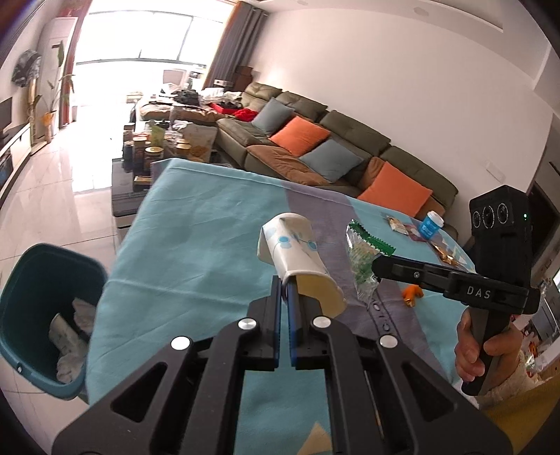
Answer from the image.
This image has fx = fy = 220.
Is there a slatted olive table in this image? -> no
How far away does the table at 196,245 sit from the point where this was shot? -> That's 23 centimeters.
